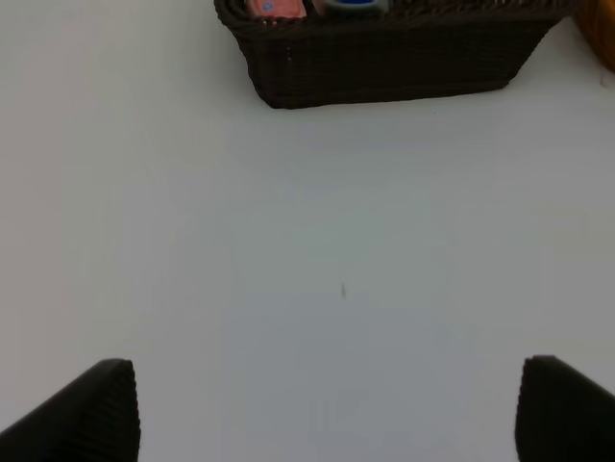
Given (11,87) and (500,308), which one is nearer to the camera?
(500,308)

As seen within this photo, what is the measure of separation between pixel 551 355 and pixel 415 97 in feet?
0.842

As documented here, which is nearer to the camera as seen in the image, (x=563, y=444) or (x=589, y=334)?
(x=563, y=444)

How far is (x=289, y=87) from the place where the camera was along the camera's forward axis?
49.2cm

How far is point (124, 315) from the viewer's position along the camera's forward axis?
0.396 meters

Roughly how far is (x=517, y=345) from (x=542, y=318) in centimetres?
3.0

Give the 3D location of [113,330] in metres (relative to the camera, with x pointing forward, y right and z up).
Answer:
(0.389, -0.132, -0.063)

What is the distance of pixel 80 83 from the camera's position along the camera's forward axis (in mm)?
526

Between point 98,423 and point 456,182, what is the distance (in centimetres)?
41.4

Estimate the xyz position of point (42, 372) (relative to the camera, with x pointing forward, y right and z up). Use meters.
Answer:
(0.370, -0.170, -0.086)

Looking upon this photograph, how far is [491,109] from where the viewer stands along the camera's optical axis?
1.745 ft

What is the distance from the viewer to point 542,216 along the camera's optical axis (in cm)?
46.2

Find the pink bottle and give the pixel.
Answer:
(274, 9)

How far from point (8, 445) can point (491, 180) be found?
0.445 metres

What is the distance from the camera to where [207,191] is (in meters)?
0.462

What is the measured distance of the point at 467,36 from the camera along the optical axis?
0.466 m

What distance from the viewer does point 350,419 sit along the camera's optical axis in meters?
0.361

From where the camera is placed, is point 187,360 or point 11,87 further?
point 11,87
